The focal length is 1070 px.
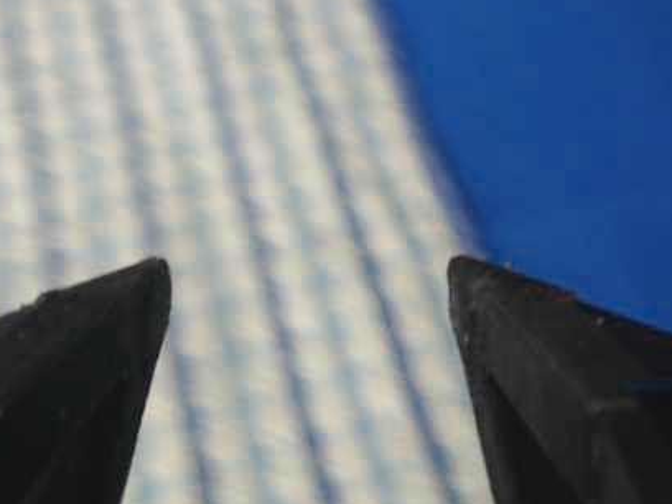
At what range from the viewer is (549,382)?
0.107m

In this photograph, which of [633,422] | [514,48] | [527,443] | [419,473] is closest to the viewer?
[633,422]

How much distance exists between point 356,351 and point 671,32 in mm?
147

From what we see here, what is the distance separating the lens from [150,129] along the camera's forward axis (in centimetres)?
30.0

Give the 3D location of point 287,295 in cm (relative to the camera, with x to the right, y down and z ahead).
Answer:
(-1.3, 1.1, 27.8)

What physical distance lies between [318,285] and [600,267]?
0.075 m

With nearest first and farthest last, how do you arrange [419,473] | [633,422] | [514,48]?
[633,422] < [419,473] < [514,48]

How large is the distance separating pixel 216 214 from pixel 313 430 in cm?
6.6

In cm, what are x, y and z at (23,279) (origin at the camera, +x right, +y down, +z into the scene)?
(-8.0, 0.7, 27.4)

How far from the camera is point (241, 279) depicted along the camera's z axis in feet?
0.917

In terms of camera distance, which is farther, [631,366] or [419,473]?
[419,473]

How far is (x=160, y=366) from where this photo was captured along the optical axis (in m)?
0.267

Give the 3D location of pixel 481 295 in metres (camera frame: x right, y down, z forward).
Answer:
(0.018, 0.005, 0.132)

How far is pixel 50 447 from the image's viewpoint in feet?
0.333

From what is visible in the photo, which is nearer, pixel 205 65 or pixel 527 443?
pixel 527 443

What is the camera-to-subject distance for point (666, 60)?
1.062ft

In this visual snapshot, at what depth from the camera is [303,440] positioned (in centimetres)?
25.9

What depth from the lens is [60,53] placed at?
311mm

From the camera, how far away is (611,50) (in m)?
0.324

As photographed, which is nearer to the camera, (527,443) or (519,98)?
(527,443)

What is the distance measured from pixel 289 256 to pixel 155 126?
0.183 feet

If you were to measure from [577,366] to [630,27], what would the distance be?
250 millimetres

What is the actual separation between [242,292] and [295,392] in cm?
3.1
